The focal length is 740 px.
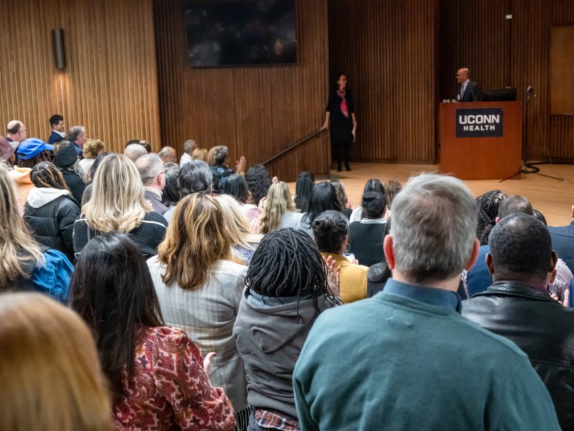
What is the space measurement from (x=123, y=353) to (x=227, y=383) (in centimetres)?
98

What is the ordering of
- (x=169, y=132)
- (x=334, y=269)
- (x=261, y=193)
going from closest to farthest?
(x=334, y=269)
(x=261, y=193)
(x=169, y=132)

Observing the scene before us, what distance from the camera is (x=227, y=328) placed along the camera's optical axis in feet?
9.14

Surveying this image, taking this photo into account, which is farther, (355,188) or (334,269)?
(355,188)

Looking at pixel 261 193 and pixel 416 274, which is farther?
pixel 261 193

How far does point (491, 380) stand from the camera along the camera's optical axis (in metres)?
1.43

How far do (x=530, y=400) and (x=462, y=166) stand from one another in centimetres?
942

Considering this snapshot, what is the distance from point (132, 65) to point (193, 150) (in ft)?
9.77

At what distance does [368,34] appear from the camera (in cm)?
1301

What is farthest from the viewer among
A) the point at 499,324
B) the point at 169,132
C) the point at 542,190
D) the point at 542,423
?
the point at 169,132

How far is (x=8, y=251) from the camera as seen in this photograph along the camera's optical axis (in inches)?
99.8

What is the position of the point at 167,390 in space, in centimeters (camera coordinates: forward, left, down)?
(194, 31, 46)

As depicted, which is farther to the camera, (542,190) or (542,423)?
(542,190)

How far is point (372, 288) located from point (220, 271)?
0.77 meters

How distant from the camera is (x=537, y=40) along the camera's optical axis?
12070 mm

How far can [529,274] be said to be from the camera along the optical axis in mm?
2238

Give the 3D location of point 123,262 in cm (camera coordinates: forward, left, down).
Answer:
(200, 44, 13)

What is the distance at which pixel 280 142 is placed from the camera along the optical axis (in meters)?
11.6

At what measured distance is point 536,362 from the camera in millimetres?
2013

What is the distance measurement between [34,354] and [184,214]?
2.03 m

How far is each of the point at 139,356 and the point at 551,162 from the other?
1149cm

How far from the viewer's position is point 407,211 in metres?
1.59

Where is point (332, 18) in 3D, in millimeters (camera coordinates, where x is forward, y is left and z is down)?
(13395, -817, -3543)
